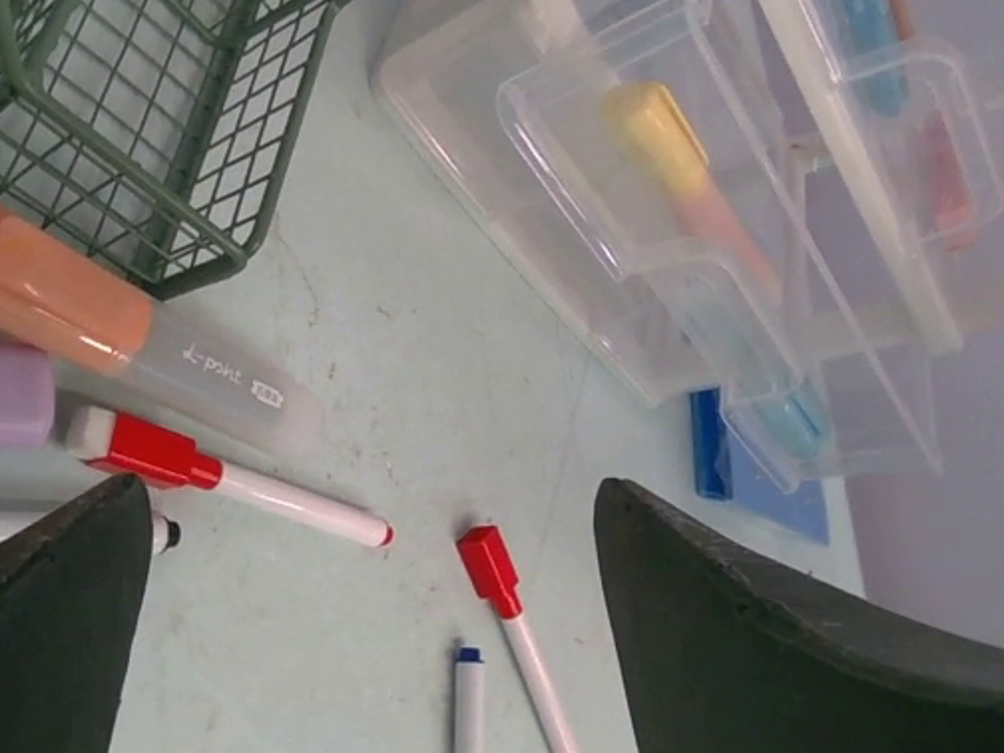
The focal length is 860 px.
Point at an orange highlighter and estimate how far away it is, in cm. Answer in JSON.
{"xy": [10, 277], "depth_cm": 17.0}
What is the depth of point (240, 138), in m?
0.26
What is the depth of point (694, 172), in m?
0.29
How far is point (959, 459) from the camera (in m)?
0.69
